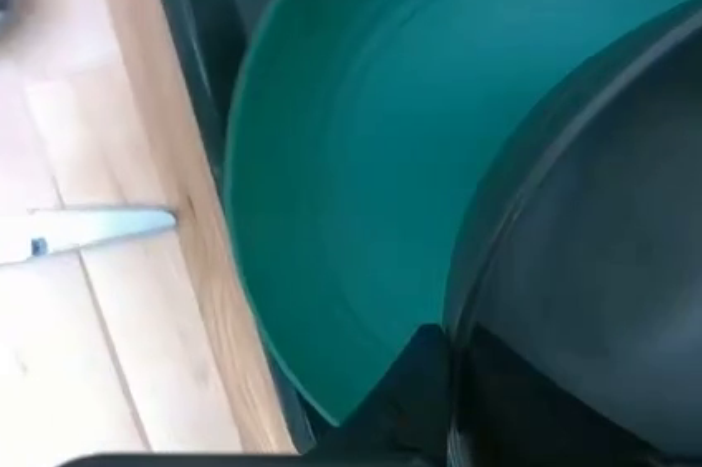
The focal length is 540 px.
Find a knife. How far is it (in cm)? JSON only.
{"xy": [42, 232], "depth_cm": 23.3}
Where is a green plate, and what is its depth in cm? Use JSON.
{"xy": [418, 42], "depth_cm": 20.5}
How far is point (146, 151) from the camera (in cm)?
22.5
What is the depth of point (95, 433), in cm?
25.7
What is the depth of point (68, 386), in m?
0.251
